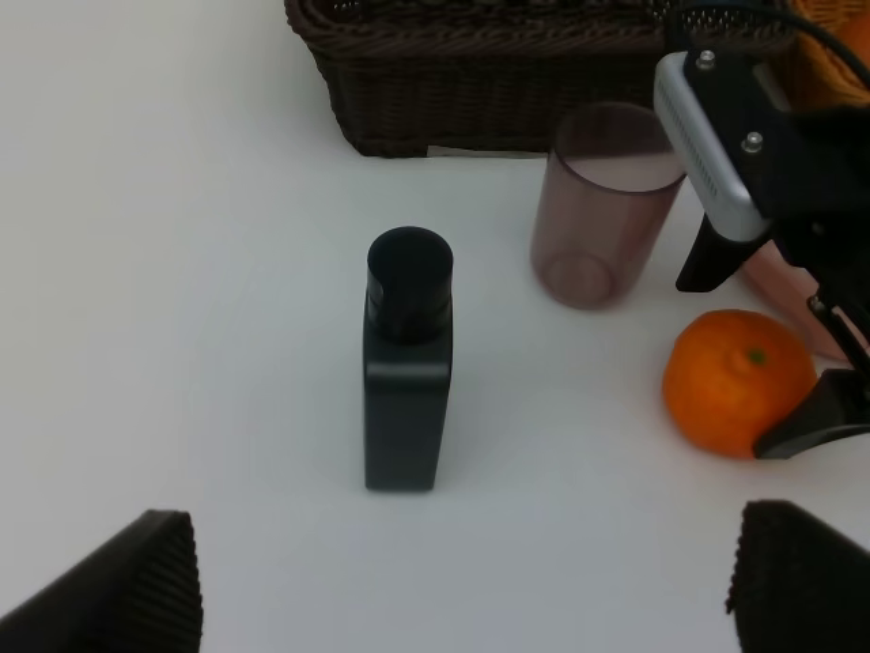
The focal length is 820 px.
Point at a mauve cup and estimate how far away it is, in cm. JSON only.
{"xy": [605, 204], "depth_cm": 38.8}
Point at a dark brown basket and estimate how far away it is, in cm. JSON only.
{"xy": [449, 82], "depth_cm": 47.3}
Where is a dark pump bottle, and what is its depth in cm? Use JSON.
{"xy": [409, 369], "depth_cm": 29.6}
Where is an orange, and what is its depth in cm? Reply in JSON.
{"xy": [737, 382], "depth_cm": 38.6}
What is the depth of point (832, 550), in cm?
10.2
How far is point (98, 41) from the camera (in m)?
0.581
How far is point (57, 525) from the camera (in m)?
0.373
